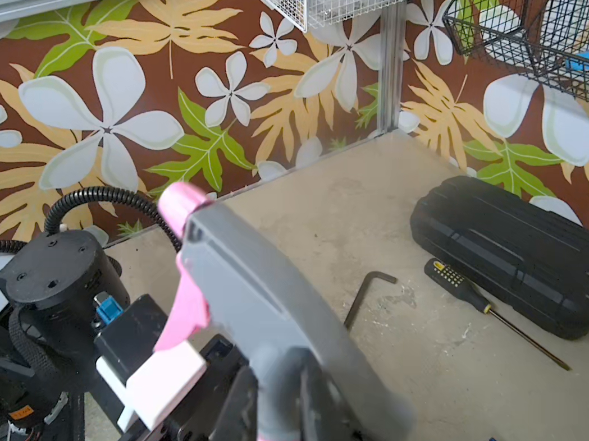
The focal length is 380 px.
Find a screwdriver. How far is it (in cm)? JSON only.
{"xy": [443, 274], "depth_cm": 54.3}
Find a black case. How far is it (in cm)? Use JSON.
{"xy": [533, 258], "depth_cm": 49.1}
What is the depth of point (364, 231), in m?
0.657
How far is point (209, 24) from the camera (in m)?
0.652
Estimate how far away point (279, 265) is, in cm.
9.7
